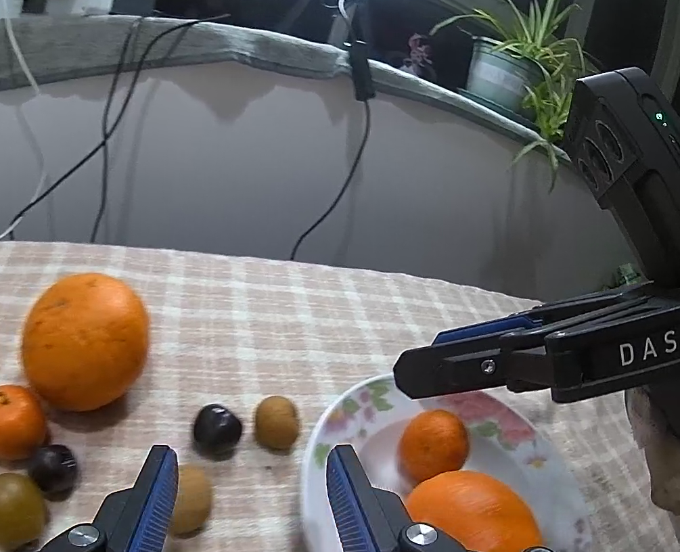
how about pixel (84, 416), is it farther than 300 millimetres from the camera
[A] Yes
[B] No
[B] No
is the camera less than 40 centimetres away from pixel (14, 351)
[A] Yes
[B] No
[A] Yes
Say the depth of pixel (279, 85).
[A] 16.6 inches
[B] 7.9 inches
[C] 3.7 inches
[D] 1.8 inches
[A] 16.6 inches
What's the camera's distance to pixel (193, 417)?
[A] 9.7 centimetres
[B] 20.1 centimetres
[B] 20.1 centimetres
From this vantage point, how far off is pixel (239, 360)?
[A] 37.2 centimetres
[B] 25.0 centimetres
[B] 25.0 centimetres
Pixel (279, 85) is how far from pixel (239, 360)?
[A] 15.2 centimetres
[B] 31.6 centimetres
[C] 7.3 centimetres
[B] 31.6 centimetres
